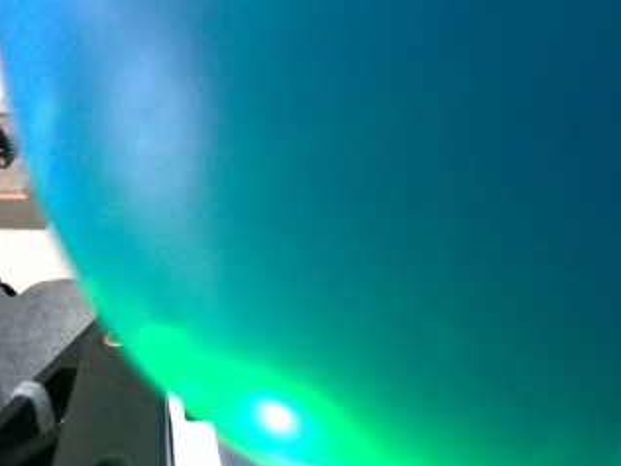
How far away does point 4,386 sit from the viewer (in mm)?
294

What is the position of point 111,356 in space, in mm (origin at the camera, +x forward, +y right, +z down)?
(77, -37, 23)

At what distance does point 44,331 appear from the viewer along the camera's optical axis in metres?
0.320

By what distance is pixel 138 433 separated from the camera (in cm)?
6.2

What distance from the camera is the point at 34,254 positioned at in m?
1.335

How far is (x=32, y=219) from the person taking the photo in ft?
4.837

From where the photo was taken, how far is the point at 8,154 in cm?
175.1

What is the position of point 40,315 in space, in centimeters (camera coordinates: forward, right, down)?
(32.9, -21.6, 6.6)

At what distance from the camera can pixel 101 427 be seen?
0.206 ft

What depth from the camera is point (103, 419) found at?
6.4cm

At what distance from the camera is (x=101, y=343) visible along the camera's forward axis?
0.263 ft
